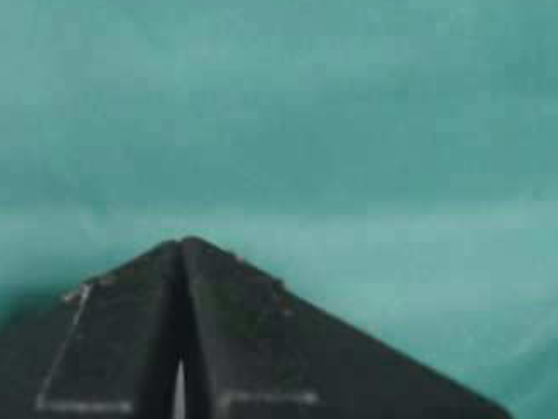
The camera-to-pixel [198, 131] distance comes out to 33 centimetres.
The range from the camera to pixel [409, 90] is 34 centimetres.
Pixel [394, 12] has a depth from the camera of 33 centimetres.
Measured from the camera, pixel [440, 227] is 36 centimetres away.
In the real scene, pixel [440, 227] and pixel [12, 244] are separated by 13 centimetres, point to point.
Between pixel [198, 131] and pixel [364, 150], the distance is 5 centimetres.
